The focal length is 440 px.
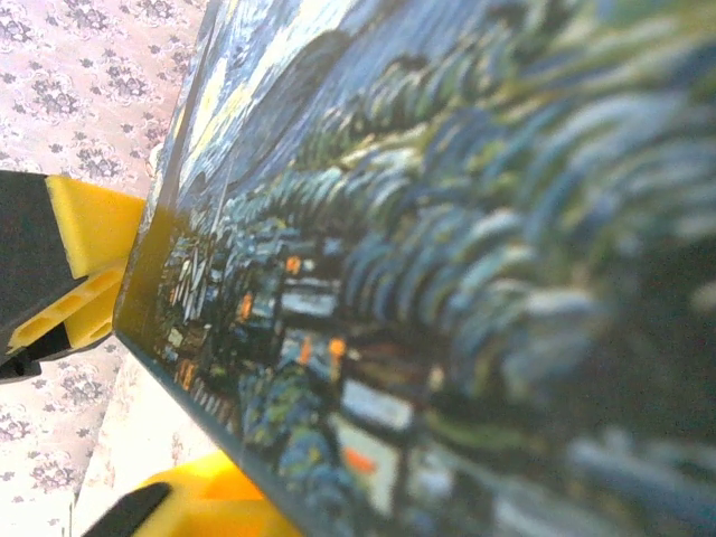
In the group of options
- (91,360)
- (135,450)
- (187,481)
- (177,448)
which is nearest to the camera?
(187,481)

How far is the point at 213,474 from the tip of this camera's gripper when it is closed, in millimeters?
35

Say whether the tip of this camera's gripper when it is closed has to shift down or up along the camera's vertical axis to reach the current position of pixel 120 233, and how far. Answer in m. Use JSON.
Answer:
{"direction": "up", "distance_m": 0.048}

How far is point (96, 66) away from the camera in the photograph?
54.7 cm

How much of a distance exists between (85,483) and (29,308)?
0.511 m

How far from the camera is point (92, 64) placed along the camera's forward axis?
1.786ft

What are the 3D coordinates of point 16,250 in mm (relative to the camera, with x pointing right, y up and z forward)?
(-105, 5, 131)

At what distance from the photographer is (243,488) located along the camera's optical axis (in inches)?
2.69

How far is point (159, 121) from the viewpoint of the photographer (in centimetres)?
59.0

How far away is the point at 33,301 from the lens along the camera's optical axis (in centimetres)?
13.0

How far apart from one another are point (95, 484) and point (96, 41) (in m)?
0.528

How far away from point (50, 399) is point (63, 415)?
26 mm

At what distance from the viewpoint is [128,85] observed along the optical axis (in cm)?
56.6

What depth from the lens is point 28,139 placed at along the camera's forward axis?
20.27 inches

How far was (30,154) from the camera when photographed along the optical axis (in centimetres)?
51.7

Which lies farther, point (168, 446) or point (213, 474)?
point (168, 446)

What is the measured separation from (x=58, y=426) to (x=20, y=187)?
55.1cm

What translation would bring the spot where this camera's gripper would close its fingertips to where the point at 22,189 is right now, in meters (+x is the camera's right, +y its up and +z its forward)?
(-0.106, 0.060, 0.041)

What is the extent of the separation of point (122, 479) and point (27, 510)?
28.3 centimetres

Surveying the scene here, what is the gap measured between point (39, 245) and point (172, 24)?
0.581 meters

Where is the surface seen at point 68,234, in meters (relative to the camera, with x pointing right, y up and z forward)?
(-0.094, 0.011, 0.139)

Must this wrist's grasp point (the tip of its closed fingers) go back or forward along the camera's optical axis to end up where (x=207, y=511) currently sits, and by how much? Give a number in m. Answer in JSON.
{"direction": "back", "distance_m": 0.035}

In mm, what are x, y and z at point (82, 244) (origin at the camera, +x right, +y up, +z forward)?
(-91, 8, 141)

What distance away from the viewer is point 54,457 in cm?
55.1

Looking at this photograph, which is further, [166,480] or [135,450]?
[135,450]

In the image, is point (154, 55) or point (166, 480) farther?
point (154, 55)

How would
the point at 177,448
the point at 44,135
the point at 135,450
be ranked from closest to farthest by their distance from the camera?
the point at 177,448
the point at 135,450
the point at 44,135
